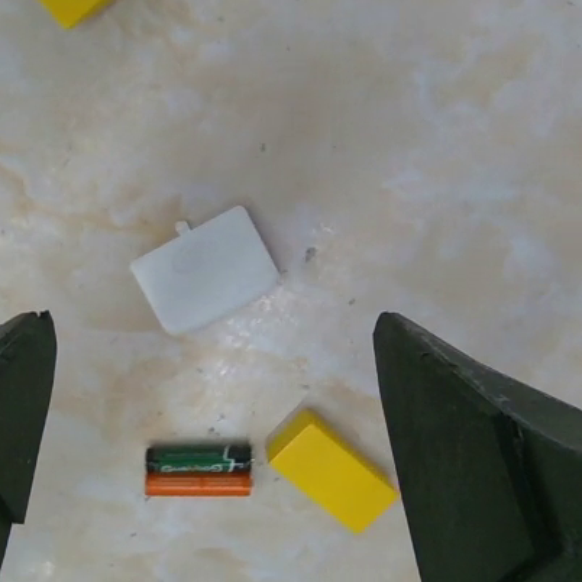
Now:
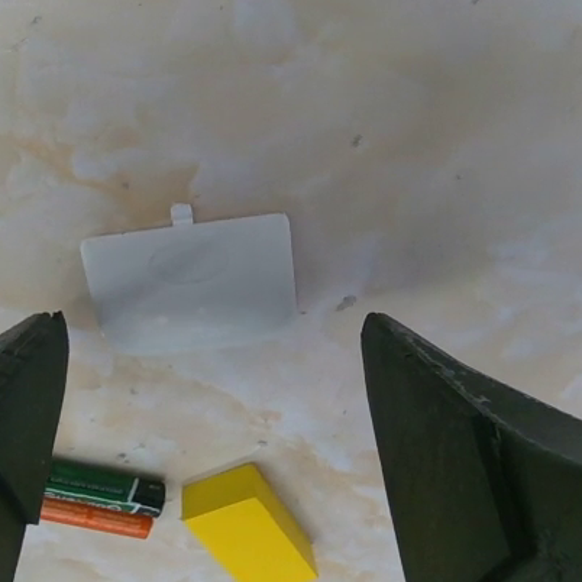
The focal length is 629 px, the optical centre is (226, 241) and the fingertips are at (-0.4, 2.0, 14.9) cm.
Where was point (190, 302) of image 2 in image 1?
[204, 284]
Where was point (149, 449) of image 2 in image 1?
[229, 418]
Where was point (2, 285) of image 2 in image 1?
[92, 313]
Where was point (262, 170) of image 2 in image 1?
[217, 183]
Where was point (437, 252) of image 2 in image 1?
[348, 199]
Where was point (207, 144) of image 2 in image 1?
[180, 180]
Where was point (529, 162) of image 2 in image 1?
[374, 122]
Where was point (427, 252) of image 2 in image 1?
[342, 201]
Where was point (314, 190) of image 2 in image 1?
[253, 185]
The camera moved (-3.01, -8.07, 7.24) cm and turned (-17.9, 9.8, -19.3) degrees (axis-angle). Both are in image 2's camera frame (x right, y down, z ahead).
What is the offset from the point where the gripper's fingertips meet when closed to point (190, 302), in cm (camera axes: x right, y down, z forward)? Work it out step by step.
Match in image 1: (204, 284)
Lens distortion: small
Corrected for the turn = (204, 284) rotated by (17.9, -9.8, 19.3) degrees = (114, 57)
Disparity in y = 57 - 302 = -245 px
Pixels from centre = 57 - 241 = -184 px
Depth = (focal length * move down - pixels from centre * move ahead) / disparity = (629 * (-8.07) - (-184) * 7.24) / (-245) = (-5076.03 - (-1332.16)) / (-245) = -3743.87 / (-245) = 15.3 cm
Right of the camera = (x - centre x) * depth / focal length = (190 - 226) * 15.3 / 629 = -0.9 cm
Down from the camera = (y - centre y) * depth / focal length = (302 - 241) * 15.3 / 629 = 1.5 cm
From the fingertips = (right, down, depth) - fingertips = (-0.9, 1.5, 15.3) - (-0.4, 2.0, 14.9) = (-0.5, -0.5, 0.4) cm
If I closed now, would that point be between the fingertips? maybe
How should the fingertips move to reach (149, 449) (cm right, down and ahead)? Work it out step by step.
Match in image 1: (229, 418)
Lens distortion: small
Corrected for the turn = (229, 418) rotated by (17.9, -9.8, 19.3) degrees = (98, 195)
Disparity in y = 195 - 449 = -254 px
Pixels from centre = 195 - 241 = -46 px
Depth = (focal length * move down - pixels from centre * move ahead) / disparity = (629 * (-8.07) - (-46) * 7.24) / (-254) = (-5076.03 - (-333.04)) / (-254) = -4742.99 / (-254) = 18.7 cm
Right of the camera = (x - centre x) * depth / focal length = (149 - 226) * 18.7 / 629 = -2.3 cm
Down from the camera = (y - centre y) * depth / focal length = (449 - 241) * 18.7 / 629 = 6.2 cm
From the fingertips = (right, down, depth) - fingertips = (-2.3, 6.2, 18.7) - (-0.4, 2.0, 14.9) = (-1.9, 4.2, 3.8) cm
If I closed now, would that point be between the fingertips? no
